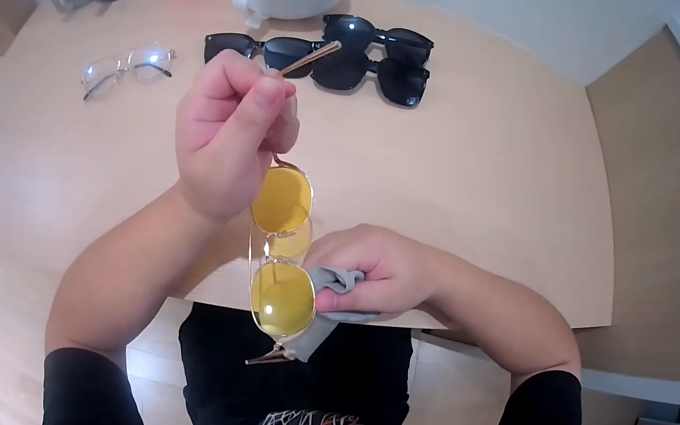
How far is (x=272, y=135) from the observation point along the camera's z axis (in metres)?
0.195

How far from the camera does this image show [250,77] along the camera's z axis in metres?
0.155

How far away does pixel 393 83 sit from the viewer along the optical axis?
0.360 meters

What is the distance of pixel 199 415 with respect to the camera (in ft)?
1.410

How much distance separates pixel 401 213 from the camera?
13.35 inches

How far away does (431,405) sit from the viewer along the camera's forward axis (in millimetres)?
985

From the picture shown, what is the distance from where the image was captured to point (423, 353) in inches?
42.55

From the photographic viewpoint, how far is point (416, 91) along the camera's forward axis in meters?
0.368

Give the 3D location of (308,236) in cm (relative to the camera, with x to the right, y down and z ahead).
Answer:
(-3.2, 2.4, 31.5)

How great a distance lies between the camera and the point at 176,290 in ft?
0.853
